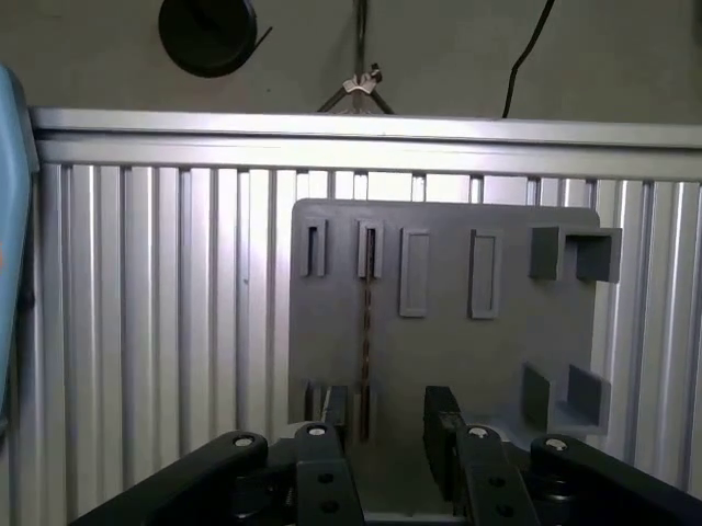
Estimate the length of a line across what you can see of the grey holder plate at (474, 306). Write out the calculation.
Real size: about 20.5 cm
Edges: (289, 353), (589, 362)
Apparent size = sqrt((589 - 289)^2 + (362 - 353)^2) = 300 px
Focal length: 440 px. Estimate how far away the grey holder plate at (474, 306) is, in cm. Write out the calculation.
Depth = focal length * real size / apparent size = 440 * 20.5 / 300 = 30.1 cm
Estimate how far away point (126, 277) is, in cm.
29.6
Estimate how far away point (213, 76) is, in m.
1.049
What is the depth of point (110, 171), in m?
0.289
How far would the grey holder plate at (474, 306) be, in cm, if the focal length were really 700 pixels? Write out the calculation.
Depth = focal length * real size / apparent size = 700 * 20.5 / 300 = 47.8 cm
